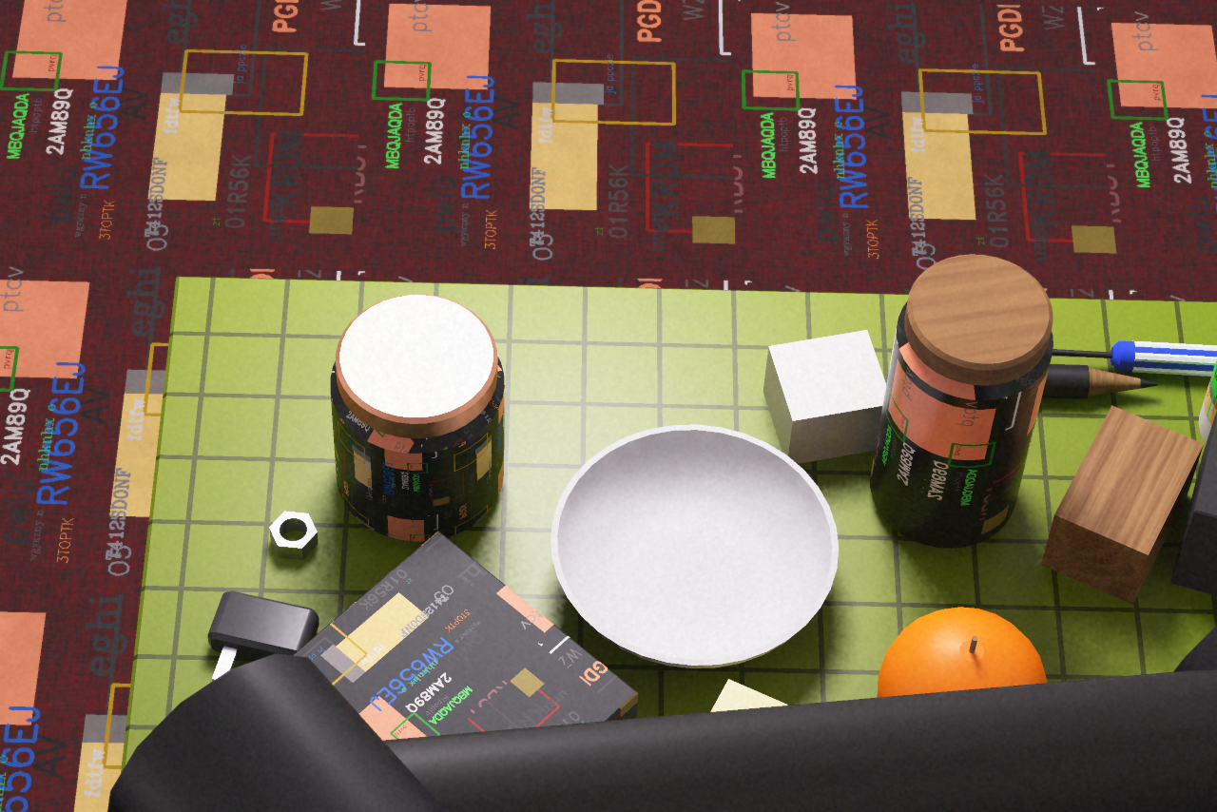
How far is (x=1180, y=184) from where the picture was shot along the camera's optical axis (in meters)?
2.544

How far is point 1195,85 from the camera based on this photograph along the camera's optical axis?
2.609 m

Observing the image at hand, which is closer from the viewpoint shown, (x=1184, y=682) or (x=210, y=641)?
(x=1184, y=682)

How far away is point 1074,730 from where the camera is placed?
3.082ft

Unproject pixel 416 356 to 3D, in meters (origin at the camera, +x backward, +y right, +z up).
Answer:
(-1.382, -0.085, 0.022)

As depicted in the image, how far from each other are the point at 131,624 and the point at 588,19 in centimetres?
68.9

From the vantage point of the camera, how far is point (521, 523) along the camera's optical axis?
56.99 inches

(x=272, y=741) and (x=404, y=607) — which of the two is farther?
(x=404, y=607)

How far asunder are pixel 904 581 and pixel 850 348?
0.115 m

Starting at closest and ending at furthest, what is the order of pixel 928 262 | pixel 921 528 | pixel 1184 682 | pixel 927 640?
pixel 1184 682 → pixel 927 640 → pixel 921 528 → pixel 928 262

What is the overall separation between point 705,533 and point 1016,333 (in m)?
0.188

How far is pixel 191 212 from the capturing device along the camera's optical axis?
2494mm

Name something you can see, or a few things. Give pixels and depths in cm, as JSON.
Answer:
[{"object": "jar", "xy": [417, 417], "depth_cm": 136.2}, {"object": "block", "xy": [824, 396], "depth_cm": 145.1}]

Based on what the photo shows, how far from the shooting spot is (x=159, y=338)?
2.419 meters

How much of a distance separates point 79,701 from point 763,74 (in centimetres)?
79.5

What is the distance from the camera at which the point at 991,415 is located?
1356mm

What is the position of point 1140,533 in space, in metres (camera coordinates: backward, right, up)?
(-1.405, 0.240, -0.058)

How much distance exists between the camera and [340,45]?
2605mm
